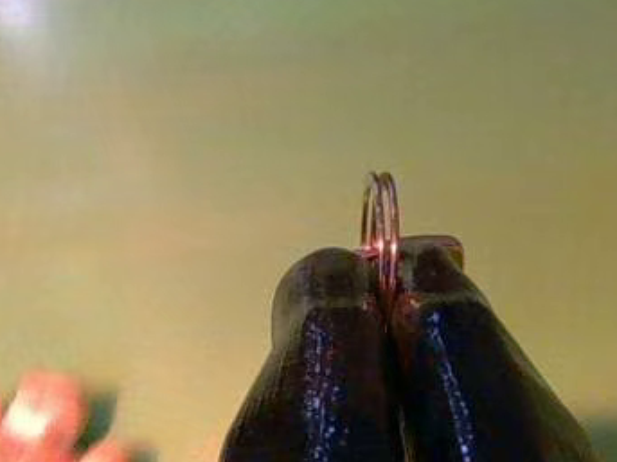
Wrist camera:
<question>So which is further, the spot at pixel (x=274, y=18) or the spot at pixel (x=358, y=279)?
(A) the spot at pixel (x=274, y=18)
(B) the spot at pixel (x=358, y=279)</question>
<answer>(A) the spot at pixel (x=274, y=18)</answer>
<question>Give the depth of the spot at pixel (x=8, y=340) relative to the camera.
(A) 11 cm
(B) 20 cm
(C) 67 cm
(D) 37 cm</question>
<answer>(B) 20 cm</answer>
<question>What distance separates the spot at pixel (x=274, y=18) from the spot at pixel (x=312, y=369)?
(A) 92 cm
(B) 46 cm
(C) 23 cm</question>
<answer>(C) 23 cm</answer>
